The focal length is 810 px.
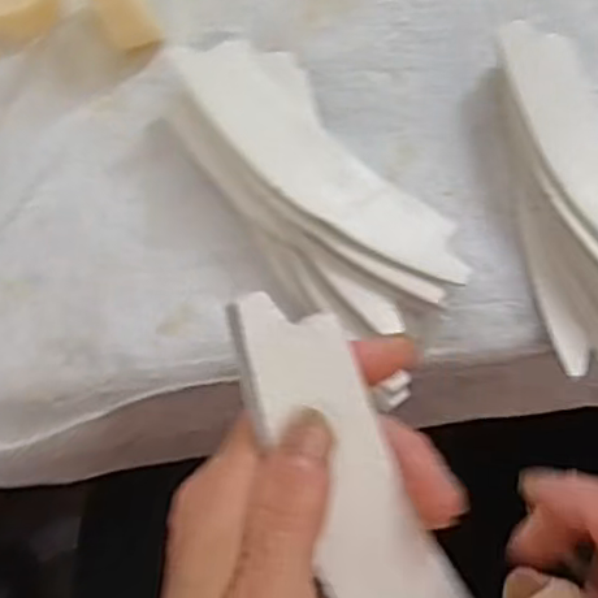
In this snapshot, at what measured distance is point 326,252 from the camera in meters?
0.331

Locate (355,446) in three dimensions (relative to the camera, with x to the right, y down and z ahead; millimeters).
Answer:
(17, 42, 238)

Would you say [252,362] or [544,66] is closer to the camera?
[252,362]

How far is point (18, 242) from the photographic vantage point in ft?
1.216

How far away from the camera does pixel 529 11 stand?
0.387m

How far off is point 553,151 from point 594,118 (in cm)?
2.9

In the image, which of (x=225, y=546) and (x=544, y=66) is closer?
(x=225, y=546)

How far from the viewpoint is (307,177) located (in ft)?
1.105

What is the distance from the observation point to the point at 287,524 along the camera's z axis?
0.213 m

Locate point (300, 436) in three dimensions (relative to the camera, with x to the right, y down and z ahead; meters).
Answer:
(0.001, 0.036, 0.223)

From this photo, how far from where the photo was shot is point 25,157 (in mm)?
382

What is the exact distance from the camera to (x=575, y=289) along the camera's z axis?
1.107 feet

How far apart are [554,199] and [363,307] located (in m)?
0.093

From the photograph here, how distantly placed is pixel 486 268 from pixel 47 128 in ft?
0.707

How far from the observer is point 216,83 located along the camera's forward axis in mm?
345

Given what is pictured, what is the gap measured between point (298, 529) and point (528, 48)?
0.241 metres

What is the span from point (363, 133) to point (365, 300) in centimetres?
9.2

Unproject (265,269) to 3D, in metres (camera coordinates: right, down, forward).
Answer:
(-0.014, -0.013, 0.358)

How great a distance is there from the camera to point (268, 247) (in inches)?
13.87

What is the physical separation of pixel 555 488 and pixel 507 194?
0.159 meters
